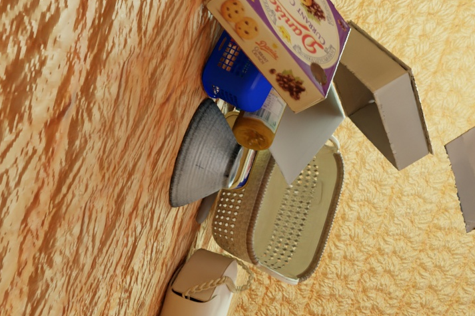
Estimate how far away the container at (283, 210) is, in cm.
100.3
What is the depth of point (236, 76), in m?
0.660
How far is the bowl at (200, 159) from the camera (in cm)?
72.3
